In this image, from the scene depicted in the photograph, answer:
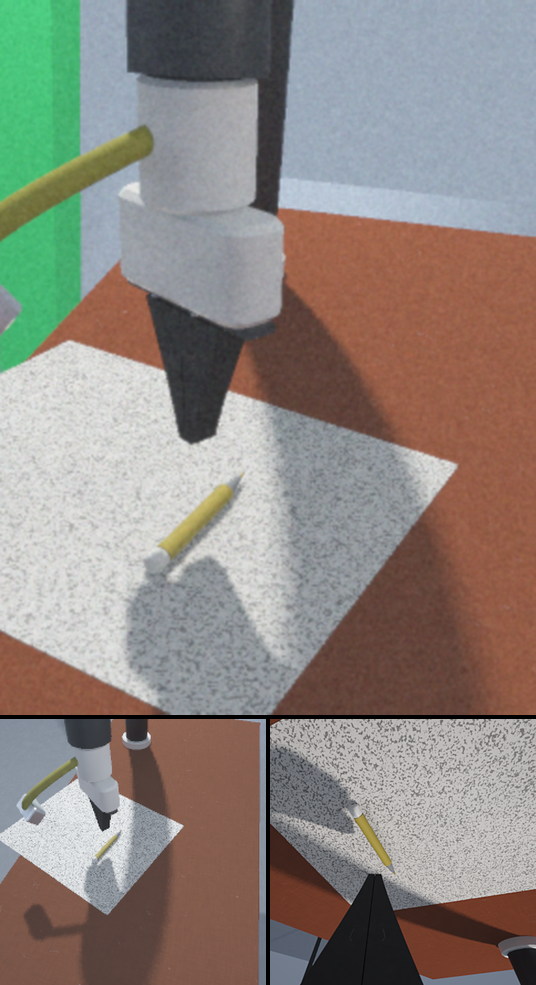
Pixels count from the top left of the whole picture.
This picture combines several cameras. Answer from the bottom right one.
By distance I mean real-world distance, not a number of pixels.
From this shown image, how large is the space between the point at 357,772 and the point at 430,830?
0.311 feet

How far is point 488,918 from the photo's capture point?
319 millimetres

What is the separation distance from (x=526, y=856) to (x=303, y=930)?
1.497 ft

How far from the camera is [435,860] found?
0.208 metres

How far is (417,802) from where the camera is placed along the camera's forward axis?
0.504 feet

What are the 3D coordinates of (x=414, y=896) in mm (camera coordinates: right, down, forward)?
(18, 74, 263)

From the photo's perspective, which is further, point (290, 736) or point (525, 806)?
point (525, 806)

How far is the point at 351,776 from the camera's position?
5.34 inches

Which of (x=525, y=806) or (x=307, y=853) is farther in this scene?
(x=307, y=853)

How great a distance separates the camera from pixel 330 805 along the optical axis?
0.501ft

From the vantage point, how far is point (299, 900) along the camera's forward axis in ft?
0.888

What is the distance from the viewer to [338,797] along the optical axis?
148mm

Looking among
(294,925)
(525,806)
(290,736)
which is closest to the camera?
(290,736)

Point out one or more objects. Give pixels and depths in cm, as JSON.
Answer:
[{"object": "marker", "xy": [370, 835], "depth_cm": 16.6}]

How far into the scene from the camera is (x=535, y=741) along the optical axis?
0.125m

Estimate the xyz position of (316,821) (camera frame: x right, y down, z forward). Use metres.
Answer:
(-0.096, -0.034, 0.165)

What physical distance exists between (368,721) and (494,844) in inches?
7.12

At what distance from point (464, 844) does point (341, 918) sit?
0.279 metres
